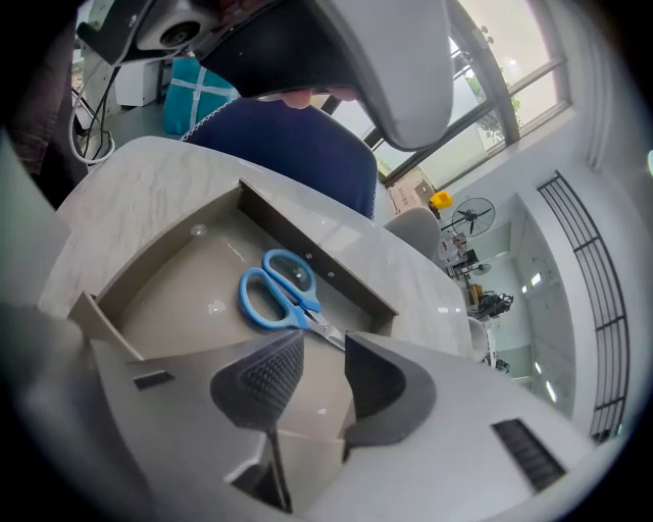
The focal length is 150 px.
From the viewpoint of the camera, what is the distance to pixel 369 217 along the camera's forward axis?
0.333 metres

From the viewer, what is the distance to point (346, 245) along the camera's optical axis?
0.242 m

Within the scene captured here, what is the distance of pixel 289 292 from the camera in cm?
16.4

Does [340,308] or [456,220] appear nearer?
[340,308]

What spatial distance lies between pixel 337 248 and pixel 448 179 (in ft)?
11.076

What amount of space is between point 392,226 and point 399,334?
0.357m

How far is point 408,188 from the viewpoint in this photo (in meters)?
2.093

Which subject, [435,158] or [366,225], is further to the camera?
[435,158]

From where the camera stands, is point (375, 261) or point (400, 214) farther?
point (400, 214)

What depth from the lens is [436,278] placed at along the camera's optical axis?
441mm

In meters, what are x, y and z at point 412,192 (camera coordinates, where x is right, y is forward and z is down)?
(1.281, 2.025, -0.987)

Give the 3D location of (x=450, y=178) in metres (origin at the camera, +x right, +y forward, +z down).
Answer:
(2.308, 2.229, -1.483)

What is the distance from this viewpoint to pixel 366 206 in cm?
31.8

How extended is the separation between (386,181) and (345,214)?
104.59 inches

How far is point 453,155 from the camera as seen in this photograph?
6.015ft

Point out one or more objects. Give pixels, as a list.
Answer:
- scissors [279, 294]
- container [173, 305]

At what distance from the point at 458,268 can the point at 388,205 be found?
3784 mm

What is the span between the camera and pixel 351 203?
0.308m
